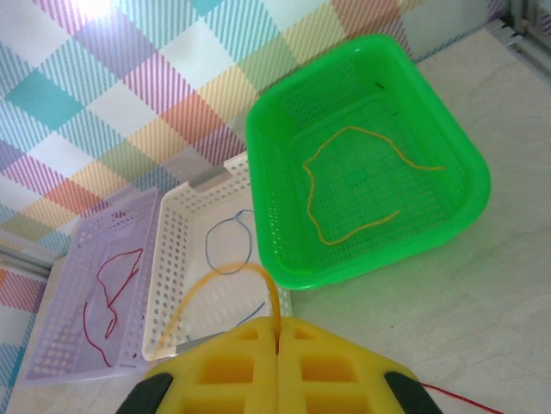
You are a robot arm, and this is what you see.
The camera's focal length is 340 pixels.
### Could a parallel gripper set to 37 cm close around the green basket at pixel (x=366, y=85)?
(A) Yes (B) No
A

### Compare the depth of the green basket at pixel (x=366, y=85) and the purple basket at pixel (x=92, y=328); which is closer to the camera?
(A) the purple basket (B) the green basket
B

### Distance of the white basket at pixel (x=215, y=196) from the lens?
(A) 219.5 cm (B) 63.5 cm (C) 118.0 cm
B

